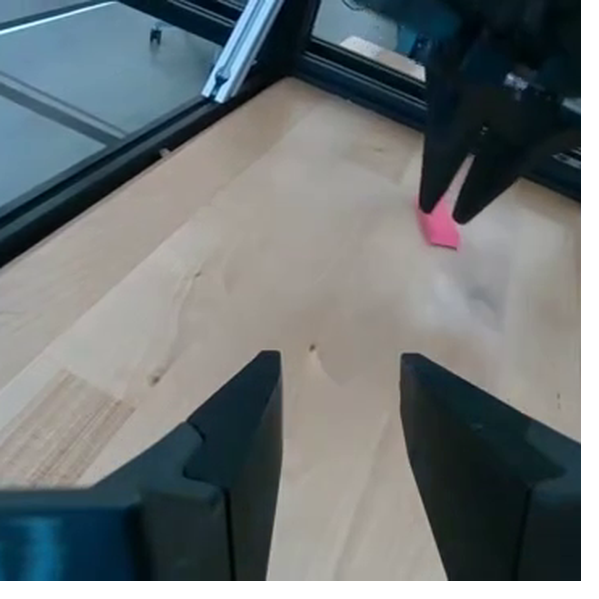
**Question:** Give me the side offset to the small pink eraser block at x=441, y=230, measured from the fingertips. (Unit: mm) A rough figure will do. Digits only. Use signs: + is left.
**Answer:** -87

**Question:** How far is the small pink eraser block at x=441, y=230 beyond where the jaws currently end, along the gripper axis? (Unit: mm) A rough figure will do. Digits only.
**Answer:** 258

